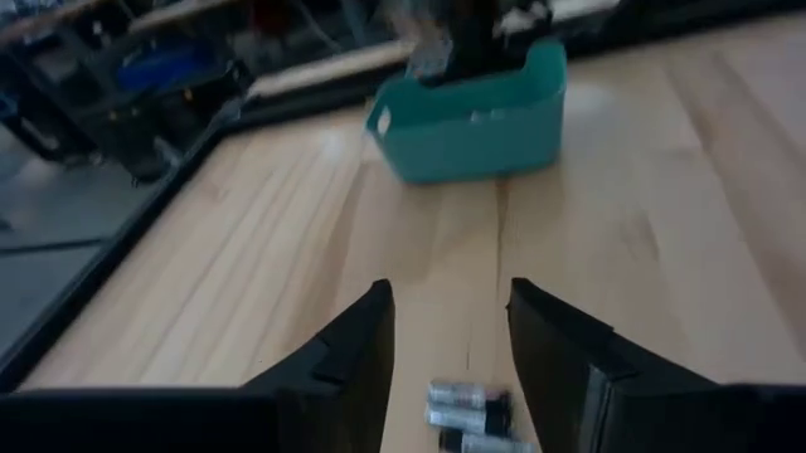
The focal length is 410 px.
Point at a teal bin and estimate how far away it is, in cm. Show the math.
Position in the image: (474, 130)
Edges: (378, 145), (563, 99)
Size in pixels = sqrt((563 - 378)**2 + (145 - 99)**2) = 191 px
True size ~ 13.6 cm
Depth = focal length * true size / size in pixels = 410 * 13.6 / 191 = 29.2 cm
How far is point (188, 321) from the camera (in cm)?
32.5
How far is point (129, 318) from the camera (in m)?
0.351
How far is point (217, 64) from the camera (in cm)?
227.4
